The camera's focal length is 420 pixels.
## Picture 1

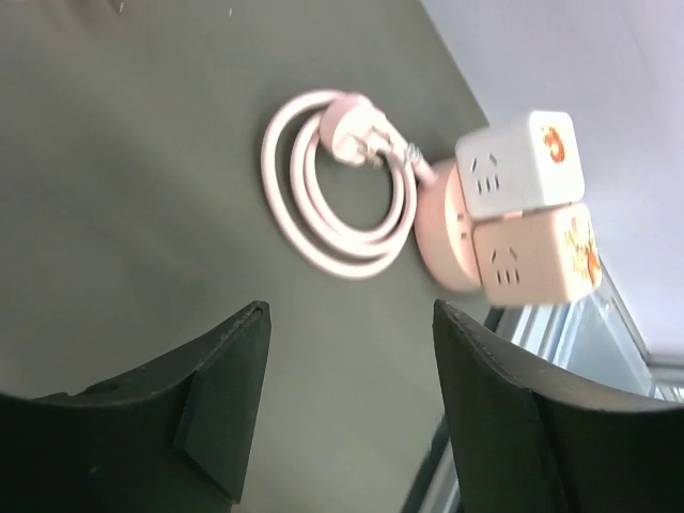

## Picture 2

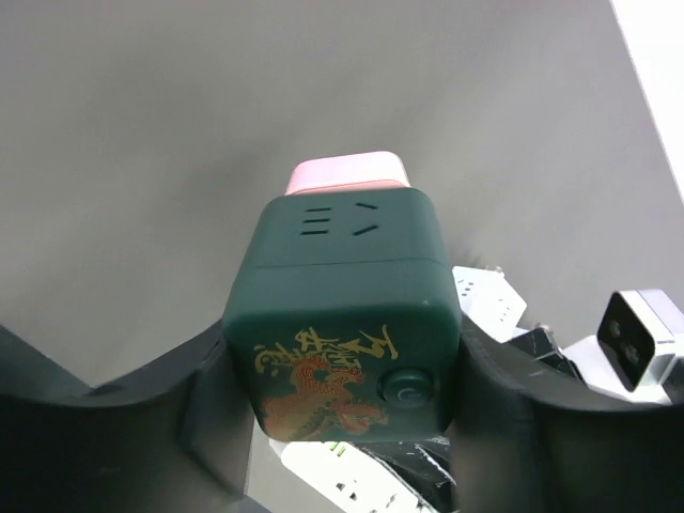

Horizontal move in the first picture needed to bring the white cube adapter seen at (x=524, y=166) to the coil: left.
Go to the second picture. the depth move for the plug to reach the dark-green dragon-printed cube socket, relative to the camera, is closer
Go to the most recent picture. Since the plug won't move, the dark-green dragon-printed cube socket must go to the right in the image to meet it.
